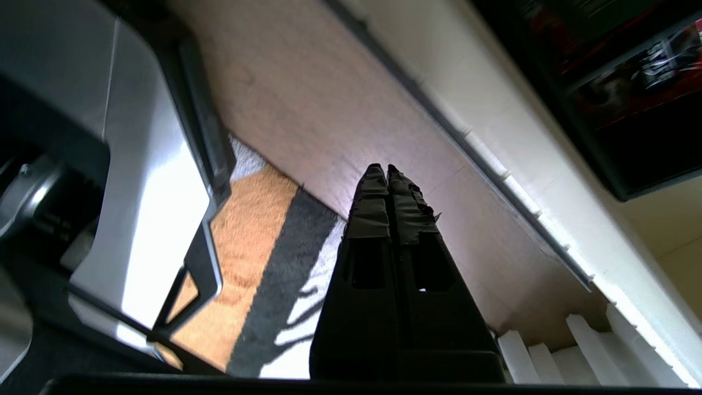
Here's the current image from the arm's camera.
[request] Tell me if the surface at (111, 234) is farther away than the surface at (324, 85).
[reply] no
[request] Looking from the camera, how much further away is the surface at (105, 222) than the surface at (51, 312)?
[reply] around 0.158 m
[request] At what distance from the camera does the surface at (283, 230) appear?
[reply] around 0.625 m
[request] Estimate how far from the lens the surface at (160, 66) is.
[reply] around 0.248 m
